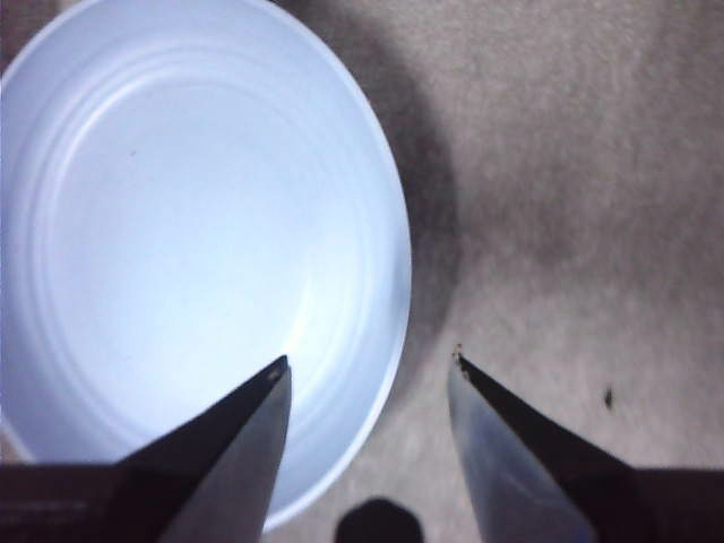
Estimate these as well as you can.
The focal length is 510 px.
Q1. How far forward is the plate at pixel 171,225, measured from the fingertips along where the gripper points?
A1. Looks like 0.096 m.

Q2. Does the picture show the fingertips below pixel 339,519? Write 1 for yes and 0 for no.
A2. 0.

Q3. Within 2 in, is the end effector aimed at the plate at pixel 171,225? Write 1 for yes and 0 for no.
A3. 0

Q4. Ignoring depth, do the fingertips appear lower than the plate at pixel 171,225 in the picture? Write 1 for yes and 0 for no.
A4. 1.

